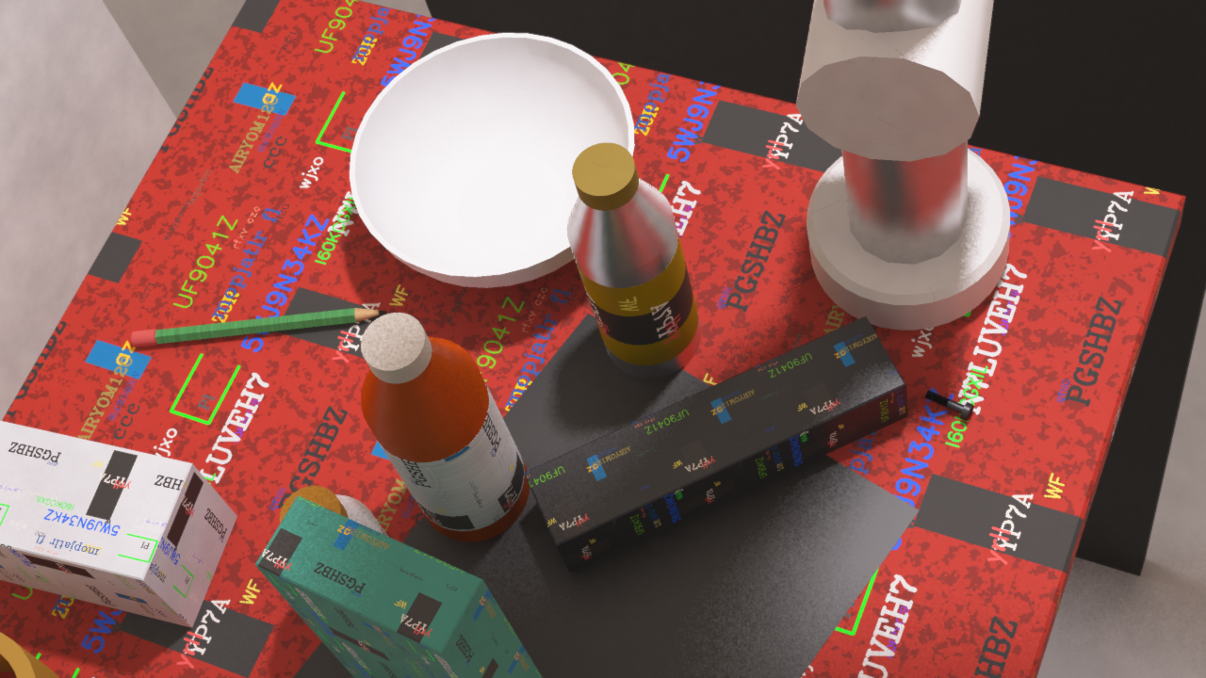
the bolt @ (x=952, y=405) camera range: 978 millimeters
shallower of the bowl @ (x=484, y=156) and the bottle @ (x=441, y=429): The bottle
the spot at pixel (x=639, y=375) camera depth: 1022 millimeters
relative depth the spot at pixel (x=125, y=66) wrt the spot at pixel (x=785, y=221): 338 millimeters
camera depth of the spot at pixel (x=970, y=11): 839 millimeters
